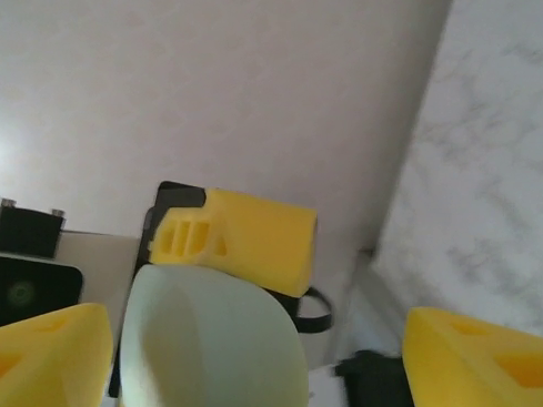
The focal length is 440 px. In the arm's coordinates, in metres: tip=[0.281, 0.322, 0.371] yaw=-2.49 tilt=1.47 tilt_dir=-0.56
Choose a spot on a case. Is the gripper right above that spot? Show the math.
Case: at (211, 344)
Going straight down, the gripper lands at: (257, 324)
Error right in the image ~ 0.010 m, ignoring height (the point only appears left of the landing spot because of the viewpoint)
Error up in the image ~ -0.009 m
Image right, in the arm's axes = (cos(yaw), sin(yaw)) = (cos(-2.49), sin(-2.49)) = (-0.795, -0.606)
Image up, in the arm's axes = (-sin(yaw), cos(yaw)) = (0.606, -0.795)
Move = error right * image right + error up * image up = 0.010 * (-0.795, -0.606) + (-0.009) * (0.606, -0.795) = (-0.013, 0.001) m
Goal = tip + move = (0.281, 0.322) + (-0.013, 0.001) = (0.268, 0.323) m
Distance to move = sqrt((-0.013)**2 + 0.001**2) = 0.013 m
Lined up (within 0.02 m)? 0.013 < 0.02, so yes
